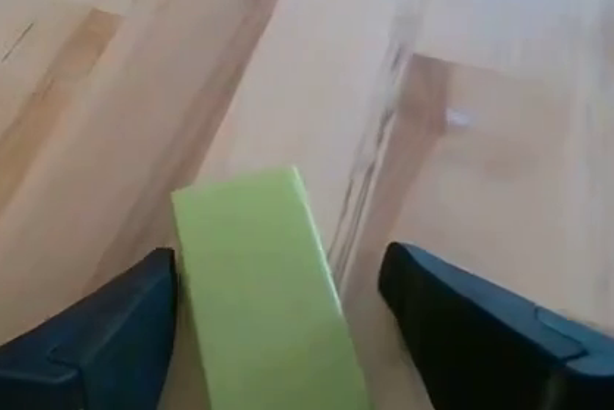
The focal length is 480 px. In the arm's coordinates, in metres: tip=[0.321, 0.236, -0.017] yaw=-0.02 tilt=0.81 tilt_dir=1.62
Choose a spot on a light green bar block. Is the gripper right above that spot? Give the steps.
Light green bar block: at (268, 304)
Where the gripper would land: (292, 267)
Offset right in the image ≈ -0.005 m
Offset up in the image ≈ -0.012 m
Image right, in the arm's axes = (cos(yaw), sin(yaw)) = (cos(-0.02), sin(-0.02)) = (1.000, -0.020)
Image up, in the arm's axes = (-sin(yaw), cos(yaw)) = (0.020, 1.000)
Move = offset right × image right + offset up × image up = -0.005 × (1.000, -0.020) + (-0.012) × (0.020, 1.000) = (-0.005, -0.012) m
New position = tip + move = (0.321, 0.236) + (-0.005, -0.012) = (0.316, 0.224) m
Distance to move = √((-0.005)² + (-0.012)²) = 0.013 m
Lined up (within 0.02 m)? 0.013 < 0.02, so yes
